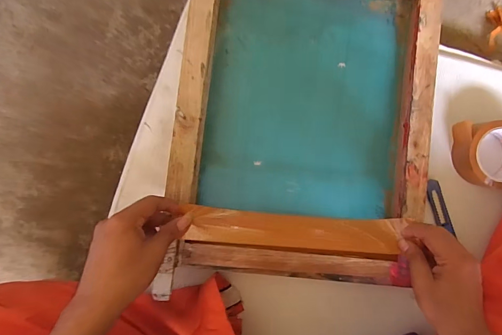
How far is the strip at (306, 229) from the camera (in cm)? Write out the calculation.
Edge pixels: (190, 224), (399, 240)
Actual span: about 29.7 cm
Span in pixels = sqrt((399 - 190)^2 + (240 - 224)^2) = 210 px
Focal length: about 310 px
Depth = focal length * actual span / span in pixels = 310 * 29.7 / 210 = 43.8 cm
